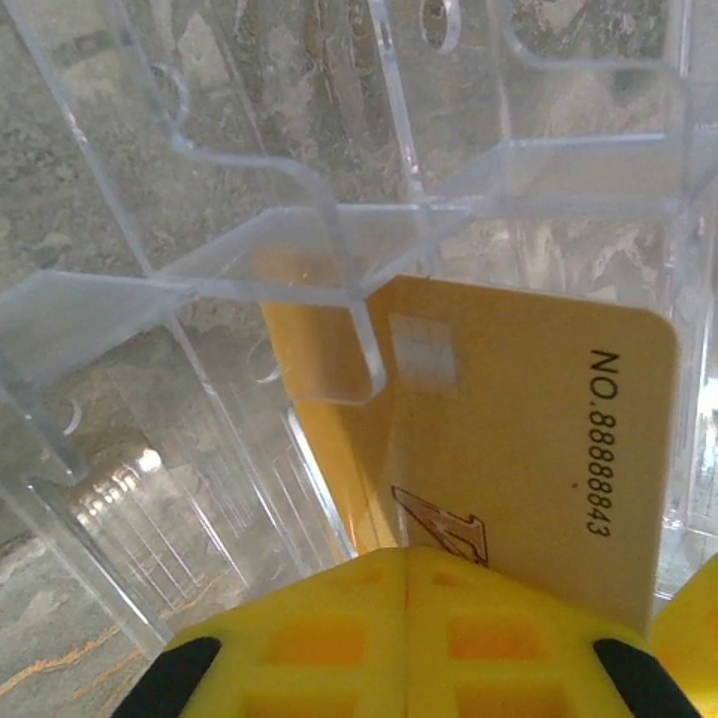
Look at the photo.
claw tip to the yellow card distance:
3.6 cm
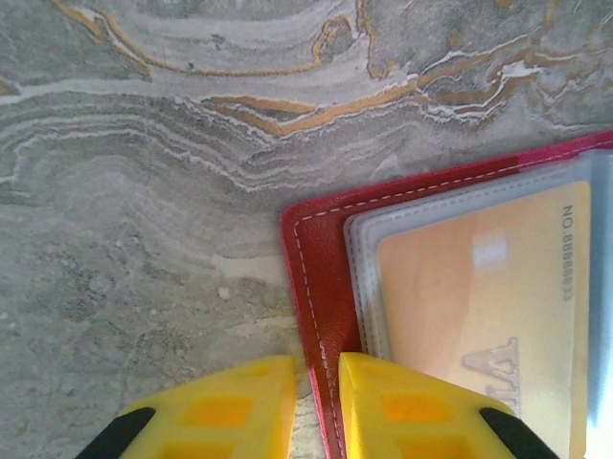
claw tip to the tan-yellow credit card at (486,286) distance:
4.6 cm
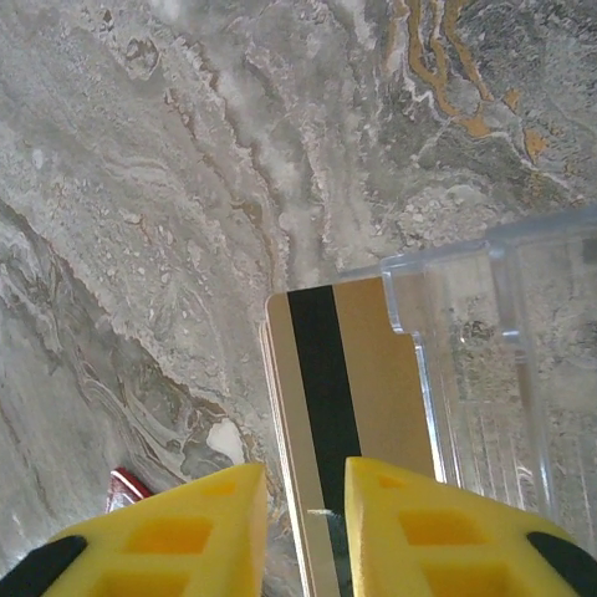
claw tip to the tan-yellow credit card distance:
3.0 cm
